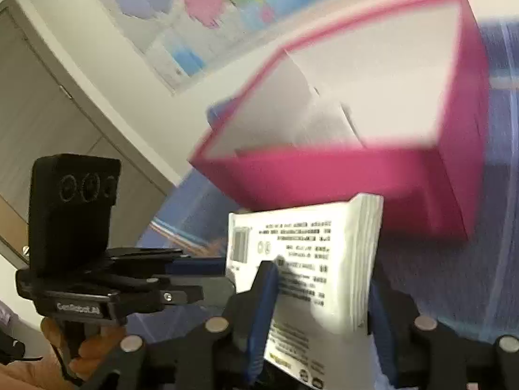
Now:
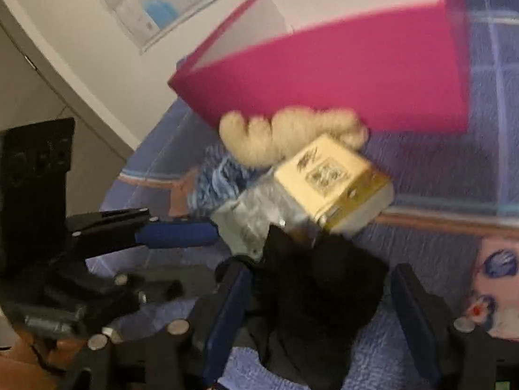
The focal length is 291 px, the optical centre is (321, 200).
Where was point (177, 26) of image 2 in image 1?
[205, 75]
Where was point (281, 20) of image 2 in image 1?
[304, 80]
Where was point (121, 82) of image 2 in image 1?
[156, 120]
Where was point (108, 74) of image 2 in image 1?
[143, 110]
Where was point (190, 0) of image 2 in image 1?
[215, 52]
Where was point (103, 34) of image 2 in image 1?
[135, 74]
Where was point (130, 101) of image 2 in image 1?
[166, 138]
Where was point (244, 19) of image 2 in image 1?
[263, 83]
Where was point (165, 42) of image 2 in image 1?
[194, 89]
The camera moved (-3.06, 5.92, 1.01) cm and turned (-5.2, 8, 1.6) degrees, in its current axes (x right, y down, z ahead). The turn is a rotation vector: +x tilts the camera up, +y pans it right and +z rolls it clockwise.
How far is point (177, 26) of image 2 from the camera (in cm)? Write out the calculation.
Same point in image 1: (205, 75)
Lens distortion: too large to triangulate
Depth ≈ 49.0 cm
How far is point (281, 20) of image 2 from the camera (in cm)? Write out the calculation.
Same point in image 1: (304, 80)
Lens distortion: too large to triangulate
Depth ≈ 39.2 cm
